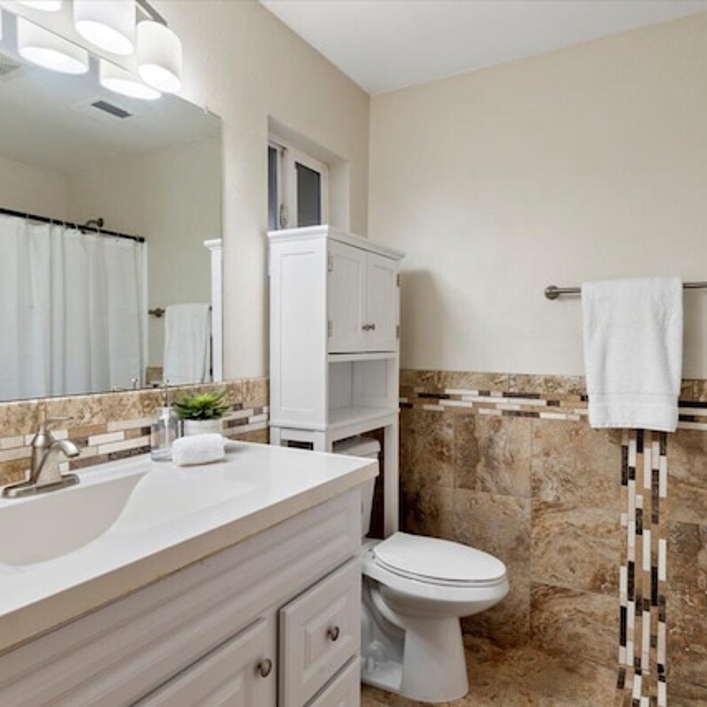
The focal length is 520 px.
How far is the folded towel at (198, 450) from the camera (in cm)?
125.7
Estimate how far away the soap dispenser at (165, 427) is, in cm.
133.5
